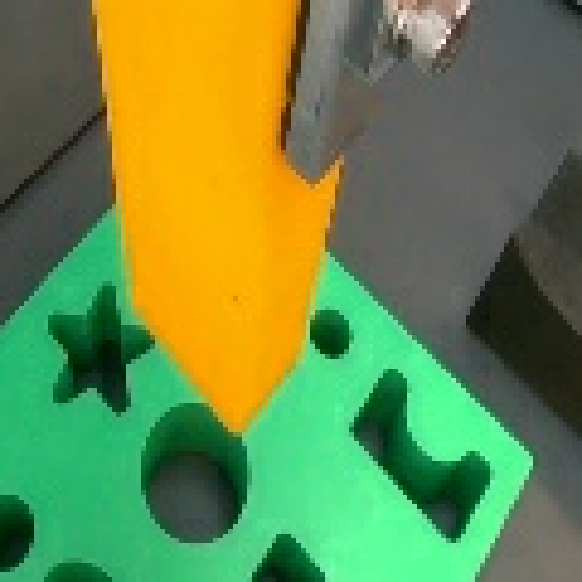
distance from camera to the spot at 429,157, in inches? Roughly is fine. About 21 inches.
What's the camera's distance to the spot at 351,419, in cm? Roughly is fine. Maybe 40 centimeters.
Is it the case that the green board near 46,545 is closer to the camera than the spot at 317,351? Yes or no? Yes.
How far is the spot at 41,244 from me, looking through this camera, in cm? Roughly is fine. Depth: 47 centimeters.
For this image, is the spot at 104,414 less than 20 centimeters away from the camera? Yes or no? No.
